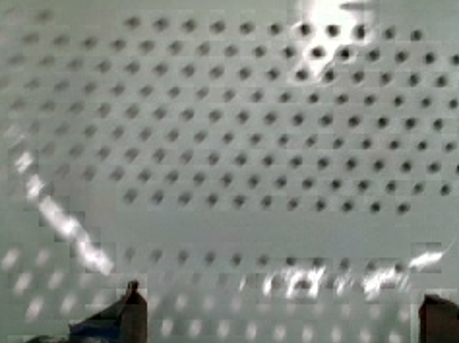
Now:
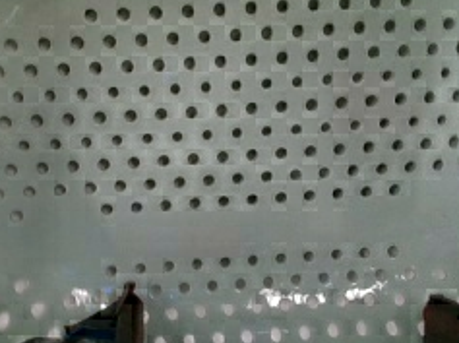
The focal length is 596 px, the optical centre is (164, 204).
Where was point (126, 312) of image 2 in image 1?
on the gripper
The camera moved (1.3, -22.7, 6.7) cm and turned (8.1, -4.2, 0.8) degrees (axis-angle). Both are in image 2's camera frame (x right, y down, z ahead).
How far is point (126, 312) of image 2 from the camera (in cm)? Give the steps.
Same point in image 1: it moves with the camera, so can't triangulate
Depth ≈ 14.2 cm
